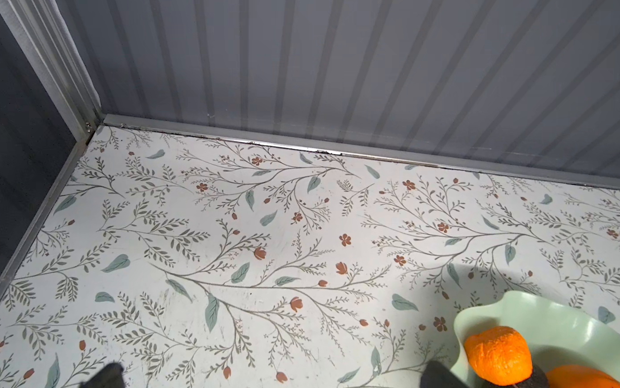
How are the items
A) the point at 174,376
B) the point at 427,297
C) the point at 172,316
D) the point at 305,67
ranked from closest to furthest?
the point at 174,376 → the point at 172,316 → the point at 427,297 → the point at 305,67

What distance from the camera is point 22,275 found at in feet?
0.997

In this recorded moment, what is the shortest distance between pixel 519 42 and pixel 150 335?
21.52 inches

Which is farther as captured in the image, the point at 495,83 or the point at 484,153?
the point at 484,153

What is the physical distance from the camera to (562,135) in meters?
0.533

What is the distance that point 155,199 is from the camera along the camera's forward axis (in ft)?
1.280

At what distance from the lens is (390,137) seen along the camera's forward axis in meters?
0.538

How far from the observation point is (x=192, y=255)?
35.8cm

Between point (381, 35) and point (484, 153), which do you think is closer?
point (381, 35)

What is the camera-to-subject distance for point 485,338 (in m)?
0.304

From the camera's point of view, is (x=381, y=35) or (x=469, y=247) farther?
(x=469, y=247)

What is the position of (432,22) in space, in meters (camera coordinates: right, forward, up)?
(0.145, 0.396, 0.194)

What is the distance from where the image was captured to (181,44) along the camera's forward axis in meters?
0.405

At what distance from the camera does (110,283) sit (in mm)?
320

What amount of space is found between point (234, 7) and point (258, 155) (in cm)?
18.7

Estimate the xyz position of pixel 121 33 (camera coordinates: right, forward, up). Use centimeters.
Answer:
(-26.1, 39.0, 20.7)

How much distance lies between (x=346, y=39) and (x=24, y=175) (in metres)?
0.470

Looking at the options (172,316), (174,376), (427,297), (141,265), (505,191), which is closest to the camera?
(174,376)

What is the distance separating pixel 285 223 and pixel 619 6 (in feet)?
1.446

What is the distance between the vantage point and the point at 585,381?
0.305 metres

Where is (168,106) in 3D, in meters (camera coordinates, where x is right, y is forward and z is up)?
(-0.240, 0.484, 0.137)

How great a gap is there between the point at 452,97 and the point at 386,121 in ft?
0.311

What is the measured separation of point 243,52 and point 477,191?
0.403 meters
